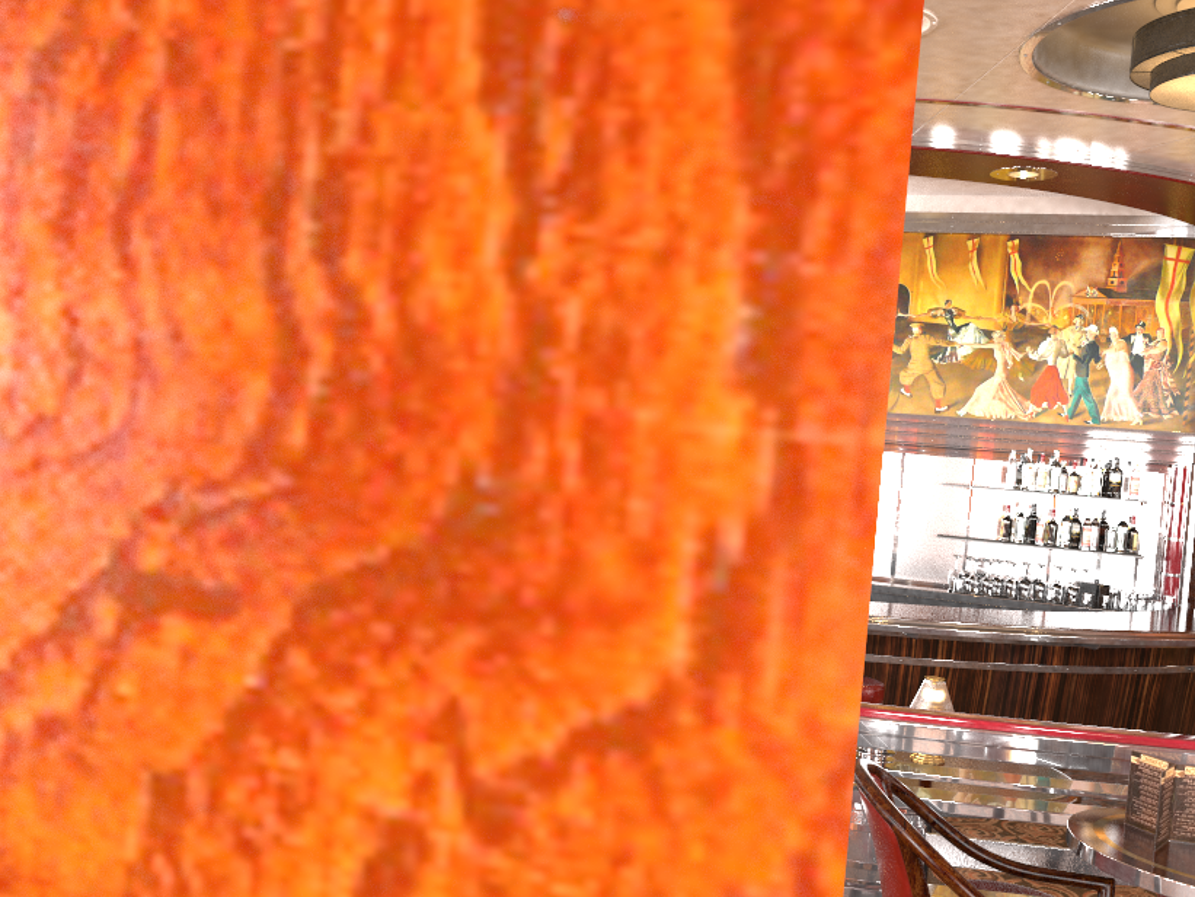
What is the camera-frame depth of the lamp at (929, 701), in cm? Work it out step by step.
Edges: (931, 675), (931, 765)
Actual size across the view: about 27.1 cm
Size in pixels = 765 - 675 = 90 px
Focal length: about 1290 px
Depth = focal length * actual size / size in pixels = 1290 * 27.1 / 90 = 388.4 cm
